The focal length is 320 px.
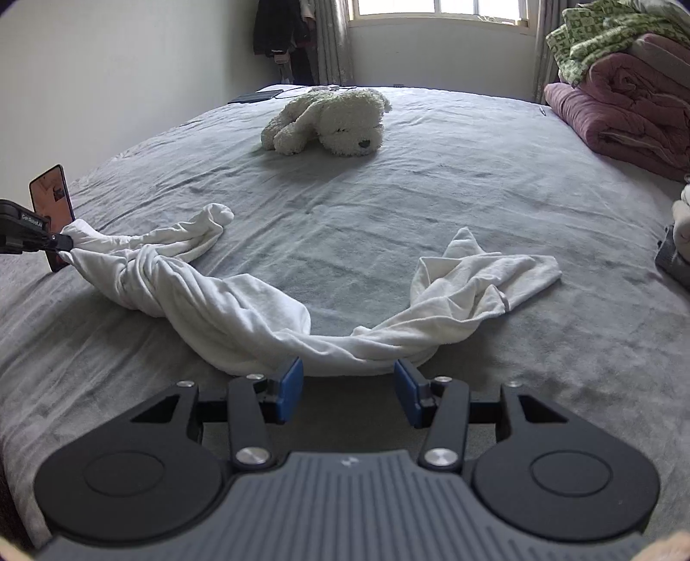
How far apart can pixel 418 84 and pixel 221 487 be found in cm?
261.5

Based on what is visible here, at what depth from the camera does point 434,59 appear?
186.8 centimetres

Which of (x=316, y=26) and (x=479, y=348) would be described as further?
(x=316, y=26)

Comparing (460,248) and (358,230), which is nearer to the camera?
(460,248)

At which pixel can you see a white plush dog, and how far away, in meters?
(332, 121), 0.497 meters

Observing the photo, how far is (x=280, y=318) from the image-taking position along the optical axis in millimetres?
195

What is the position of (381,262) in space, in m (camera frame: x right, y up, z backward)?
(0.032, 0.023, -0.294)

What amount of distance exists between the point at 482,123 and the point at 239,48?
212.5 cm

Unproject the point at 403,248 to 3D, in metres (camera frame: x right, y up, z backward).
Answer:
(0.055, 0.037, -0.307)

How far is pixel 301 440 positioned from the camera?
17.2 centimetres

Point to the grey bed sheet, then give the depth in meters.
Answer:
(388, 194), 0.395 meters

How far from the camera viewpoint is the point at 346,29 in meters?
1.914

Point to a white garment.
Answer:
(242, 302)

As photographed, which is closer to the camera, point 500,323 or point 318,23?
point 500,323

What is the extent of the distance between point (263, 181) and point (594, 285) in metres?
0.460

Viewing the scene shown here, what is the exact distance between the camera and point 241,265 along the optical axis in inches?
12.04

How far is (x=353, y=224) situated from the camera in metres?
0.346

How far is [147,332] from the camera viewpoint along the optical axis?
24.4cm

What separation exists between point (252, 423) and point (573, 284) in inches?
11.83

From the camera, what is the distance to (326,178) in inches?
17.85
